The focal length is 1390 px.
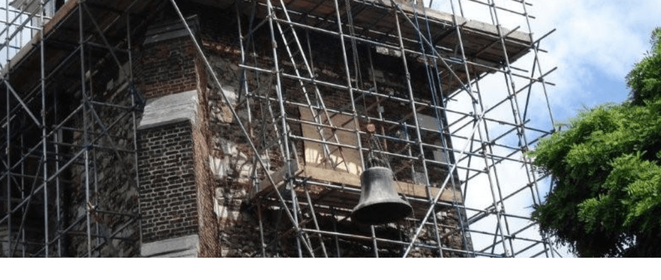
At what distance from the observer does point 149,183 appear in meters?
20.5

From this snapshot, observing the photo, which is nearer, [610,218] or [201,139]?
[610,218]

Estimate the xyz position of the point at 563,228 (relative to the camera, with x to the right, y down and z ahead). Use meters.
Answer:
(2.91, 1.11, 17.30)

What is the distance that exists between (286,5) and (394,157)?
3083 millimetres

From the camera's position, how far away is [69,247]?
22516 millimetres

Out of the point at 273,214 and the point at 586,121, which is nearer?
the point at 586,121

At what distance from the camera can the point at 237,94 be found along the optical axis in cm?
2205

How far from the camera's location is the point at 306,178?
66.1ft

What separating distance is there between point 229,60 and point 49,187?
3.92 meters

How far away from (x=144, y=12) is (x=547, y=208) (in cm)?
818

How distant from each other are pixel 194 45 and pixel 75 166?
322 centimetres

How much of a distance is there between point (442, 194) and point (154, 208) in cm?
482

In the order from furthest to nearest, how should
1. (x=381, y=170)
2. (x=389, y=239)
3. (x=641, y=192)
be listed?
(x=389, y=239) → (x=381, y=170) → (x=641, y=192)

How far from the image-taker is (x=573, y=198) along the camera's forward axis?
1714cm

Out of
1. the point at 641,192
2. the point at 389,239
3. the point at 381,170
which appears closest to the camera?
the point at 641,192

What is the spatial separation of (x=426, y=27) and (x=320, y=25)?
189cm

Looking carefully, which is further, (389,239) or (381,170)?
(389,239)

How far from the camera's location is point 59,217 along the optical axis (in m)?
22.8

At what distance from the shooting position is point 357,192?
68.5ft

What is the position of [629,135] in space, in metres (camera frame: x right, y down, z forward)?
(3.55, -0.06, 16.47)

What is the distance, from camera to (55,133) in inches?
920

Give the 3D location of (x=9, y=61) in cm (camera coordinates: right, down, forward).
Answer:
(-557, -137, 2411)

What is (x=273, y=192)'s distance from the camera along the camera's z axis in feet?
67.9
